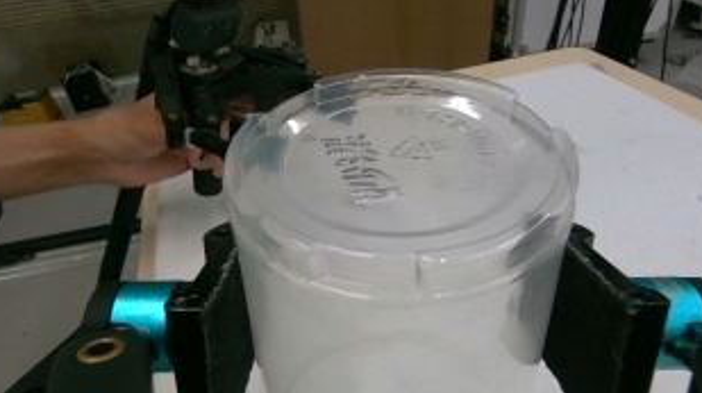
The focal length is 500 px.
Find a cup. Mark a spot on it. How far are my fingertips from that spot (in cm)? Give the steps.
Where the fingertips would meet: pixel (379, 257), depth ≈ 11.2 cm
Cup: pixel (400, 287), depth ≈ 6.8 cm
Ahead = object depth − fingertip depth = 6.8 − 11.2 = -4.4 cm
Right of the fingertips ≈ 0.0 cm
Down from the fingertips ≈ 0.2 cm
Total distance = √(ahead² + right² + down²) = √((-4.4)² + 0.0² + 0.2²) = 4.4 cm
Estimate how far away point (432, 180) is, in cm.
7.7
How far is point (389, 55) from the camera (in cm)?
190.2
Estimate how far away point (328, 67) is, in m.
1.902
